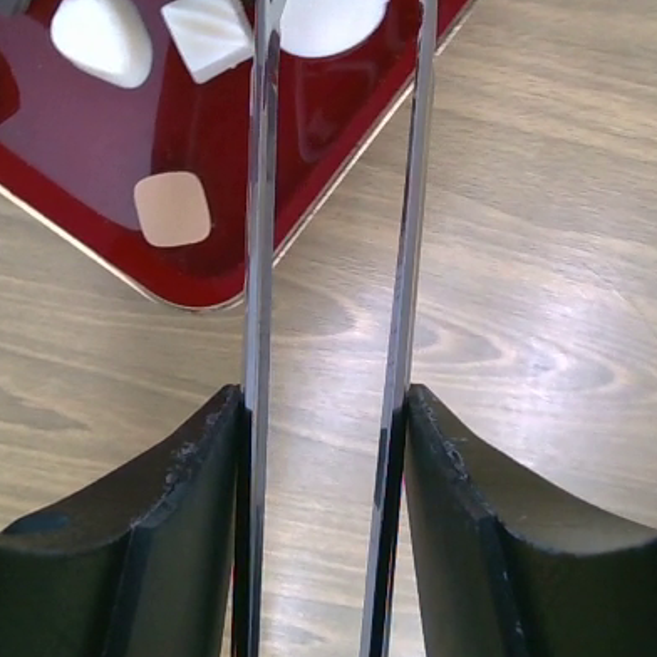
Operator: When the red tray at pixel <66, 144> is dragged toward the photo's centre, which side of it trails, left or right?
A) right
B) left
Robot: B
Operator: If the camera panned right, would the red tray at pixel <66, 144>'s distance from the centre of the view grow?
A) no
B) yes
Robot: B
